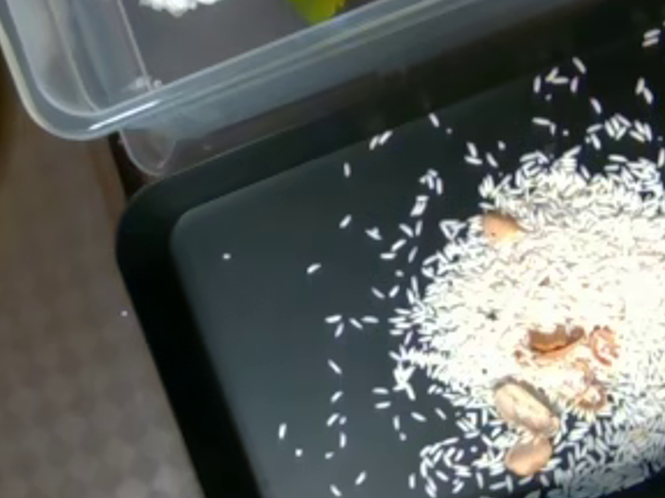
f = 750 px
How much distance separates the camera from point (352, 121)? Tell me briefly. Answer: Close to 304 millimeters.
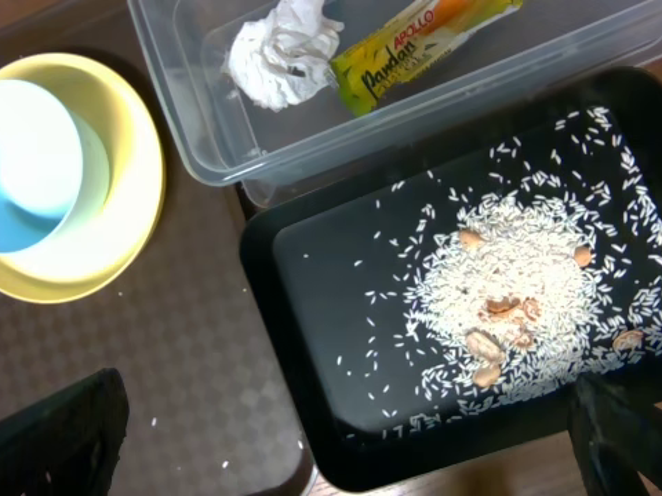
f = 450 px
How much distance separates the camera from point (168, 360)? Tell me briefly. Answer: Close to 337 millimeters.
